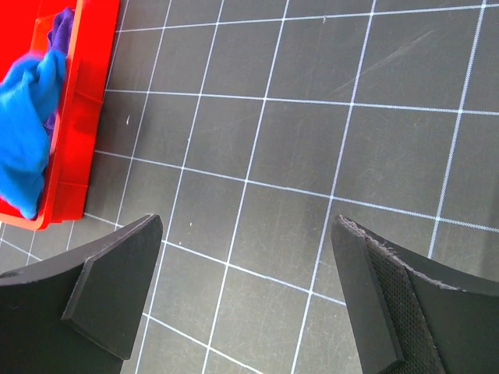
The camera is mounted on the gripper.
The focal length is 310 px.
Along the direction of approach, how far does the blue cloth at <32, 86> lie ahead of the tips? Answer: 0.297 m
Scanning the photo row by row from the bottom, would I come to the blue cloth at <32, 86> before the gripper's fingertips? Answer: no
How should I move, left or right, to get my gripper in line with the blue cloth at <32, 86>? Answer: left
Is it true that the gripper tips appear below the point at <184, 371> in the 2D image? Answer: no
